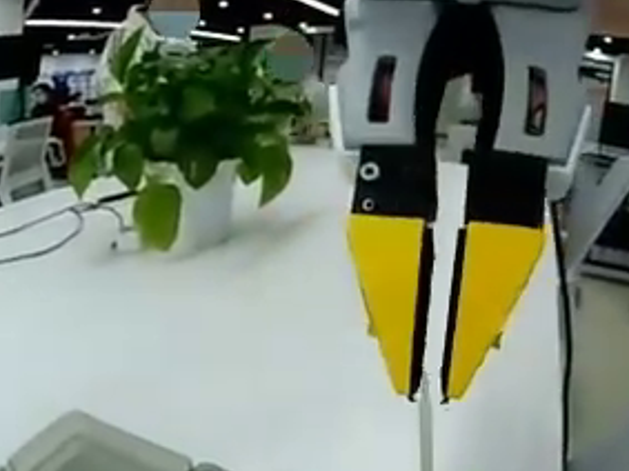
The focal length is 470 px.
The distance between the camera and the spot at pixel (147, 174) comes out to six hundred two millimetres.
The distance between the camera and the spot at pixel (367, 187) comes out to one hundred twenty-eight millimetres.
The distance between the camera and the spot at pixel (267, 463) comes out to two hundred seventy-nine millimetres.
The distance between the camera and the spot at pixel (187, 338) comes out to four hundred thirty-four millimetres.
The distance between the camera and the spot at pixel (538, 281) comes out to five hundred ninety-two millimetres.
The distance between the camera and the spot at pixel (358, 394) comes out to three hundred fifty-three millimetres.
The image puts the spot at pixel (383, 305) at a depth of one hundred seventeen millimetres.
The distance separating the spot at pixel (367, 187) and the spot at pixel (383, 305) is roughly thirty-three millimetres.
